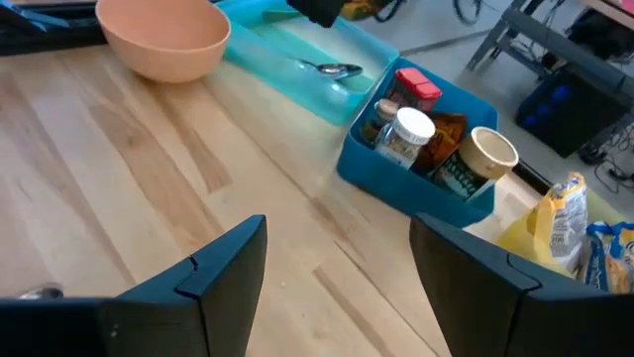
Could you tell me how long the white-capped jar at (406, 134) is in the real world in inches?

2.4 inches

Jaw opening for the white-capped jar at (406, 134) in inches?

1.6 inches

What's the camera's distance to the peach bowl in inches?

17.5 inches

